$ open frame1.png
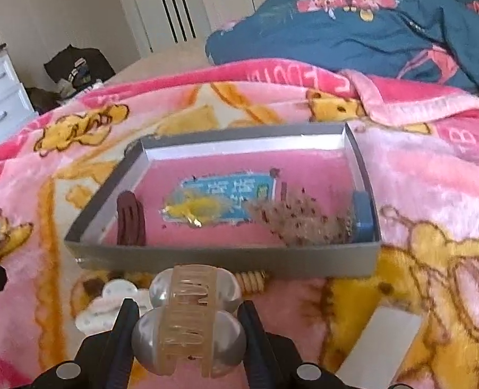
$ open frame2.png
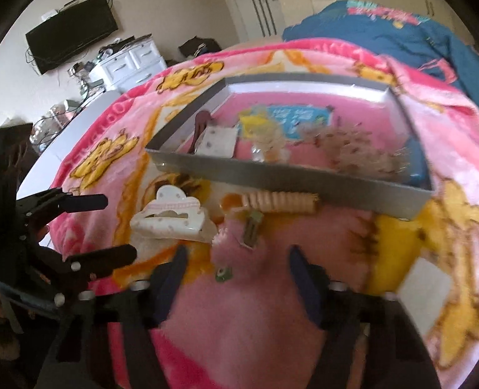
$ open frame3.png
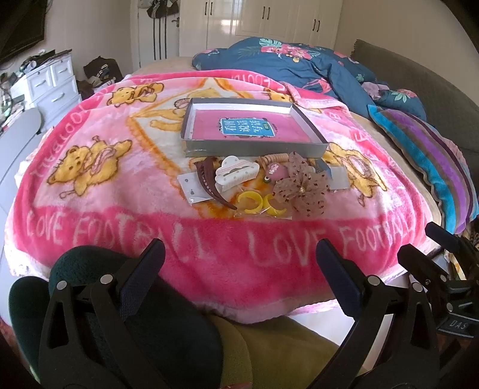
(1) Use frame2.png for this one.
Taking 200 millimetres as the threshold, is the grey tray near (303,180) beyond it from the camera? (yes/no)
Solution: No.
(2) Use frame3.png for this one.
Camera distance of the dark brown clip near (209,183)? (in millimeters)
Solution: 267
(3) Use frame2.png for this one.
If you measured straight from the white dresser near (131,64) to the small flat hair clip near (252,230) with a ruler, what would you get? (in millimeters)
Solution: 1602
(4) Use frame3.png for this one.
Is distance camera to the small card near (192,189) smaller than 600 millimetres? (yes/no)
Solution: Yes.
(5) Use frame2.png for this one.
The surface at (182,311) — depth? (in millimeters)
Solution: 119
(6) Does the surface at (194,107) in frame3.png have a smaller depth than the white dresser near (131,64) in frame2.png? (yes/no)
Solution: Yes.
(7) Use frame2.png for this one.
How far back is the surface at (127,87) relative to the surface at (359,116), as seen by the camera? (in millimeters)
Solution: 880
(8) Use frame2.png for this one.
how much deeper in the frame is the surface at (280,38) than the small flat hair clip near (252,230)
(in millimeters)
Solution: 789
